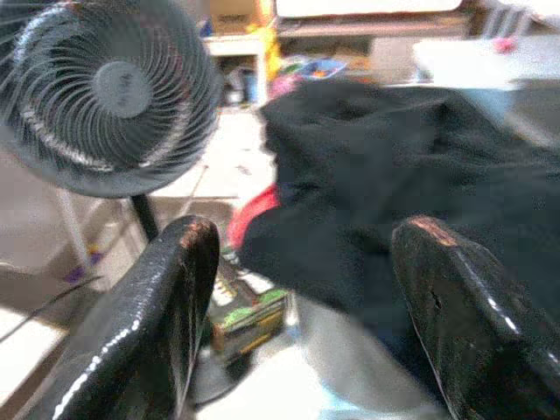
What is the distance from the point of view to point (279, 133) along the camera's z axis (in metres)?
0.367

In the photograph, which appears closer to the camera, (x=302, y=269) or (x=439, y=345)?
(x=439, y=345)

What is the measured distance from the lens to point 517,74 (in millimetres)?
1003

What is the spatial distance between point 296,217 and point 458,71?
1.001 metres

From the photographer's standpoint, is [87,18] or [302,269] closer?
[302,269]

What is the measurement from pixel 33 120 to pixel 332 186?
32.7cm

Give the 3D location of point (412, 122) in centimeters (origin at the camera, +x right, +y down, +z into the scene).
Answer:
(11.9, -8.1, 32.6)

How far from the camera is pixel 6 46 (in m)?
0.355

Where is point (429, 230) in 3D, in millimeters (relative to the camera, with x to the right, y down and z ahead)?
(34, 5, 84)

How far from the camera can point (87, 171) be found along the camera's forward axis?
0.424 meters

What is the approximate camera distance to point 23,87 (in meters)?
0.369

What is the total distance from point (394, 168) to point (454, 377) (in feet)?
0.740

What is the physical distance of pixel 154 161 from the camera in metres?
0.478

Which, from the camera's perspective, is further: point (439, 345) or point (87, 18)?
point (87, 18)

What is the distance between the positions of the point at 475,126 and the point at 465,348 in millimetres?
343

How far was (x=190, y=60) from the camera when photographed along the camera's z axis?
45.5 cm

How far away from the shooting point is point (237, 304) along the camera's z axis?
2.801ft

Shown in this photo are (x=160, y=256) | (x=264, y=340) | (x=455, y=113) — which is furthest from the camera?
(x=264, y=340)

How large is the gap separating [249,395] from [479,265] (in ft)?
2.909

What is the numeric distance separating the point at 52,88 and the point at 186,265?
1.369 feet

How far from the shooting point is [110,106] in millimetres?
429

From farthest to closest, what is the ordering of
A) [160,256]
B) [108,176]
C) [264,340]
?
1. [264,340]
2. [108,176]
3. [160,256]

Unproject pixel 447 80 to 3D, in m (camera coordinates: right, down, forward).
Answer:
(0.505, -0.400, 1.088)
